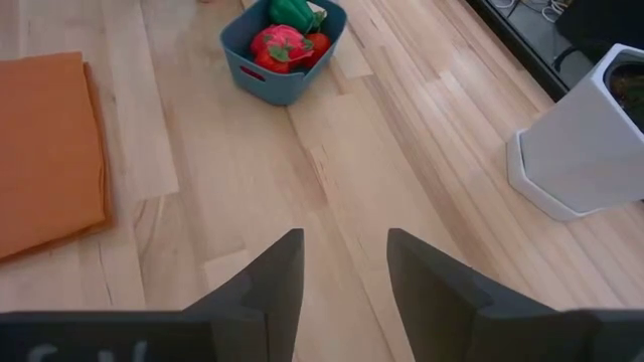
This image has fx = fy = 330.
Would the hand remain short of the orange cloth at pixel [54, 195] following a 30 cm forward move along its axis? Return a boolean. False
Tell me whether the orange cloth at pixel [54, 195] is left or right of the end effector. Left.
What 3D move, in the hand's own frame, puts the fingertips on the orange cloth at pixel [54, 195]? Left 24.4 cm, then down 5.4 cm, then forward 16.7 cm.
